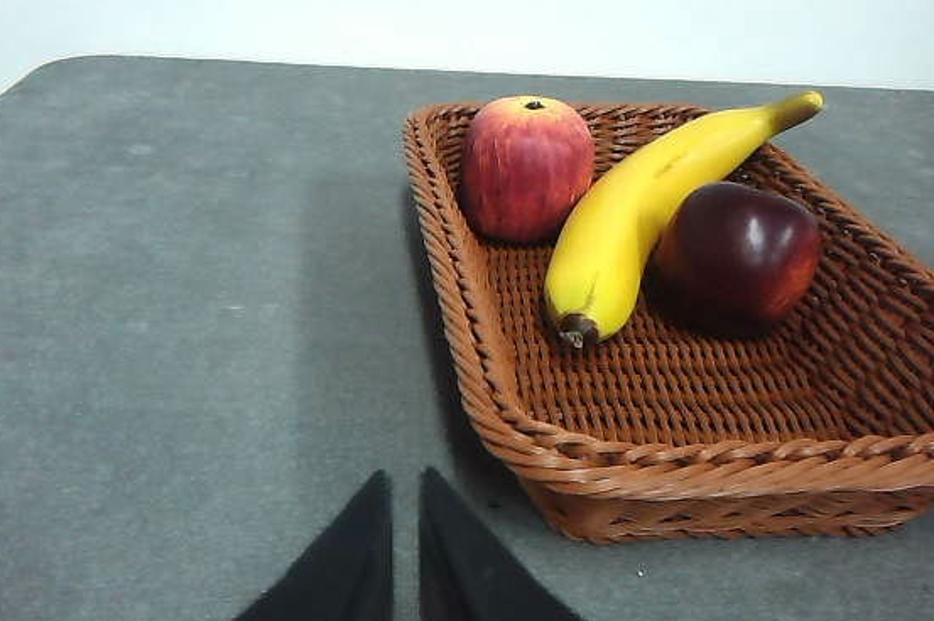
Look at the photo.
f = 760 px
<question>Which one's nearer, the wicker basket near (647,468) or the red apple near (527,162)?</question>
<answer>wicker basket</answer>
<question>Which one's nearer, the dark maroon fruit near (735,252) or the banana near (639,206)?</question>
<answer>dark maroon fruit</answer>
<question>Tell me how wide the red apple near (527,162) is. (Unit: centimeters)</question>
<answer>6.7</answer>
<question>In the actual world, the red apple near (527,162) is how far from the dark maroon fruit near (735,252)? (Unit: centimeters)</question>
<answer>10.8</answer>
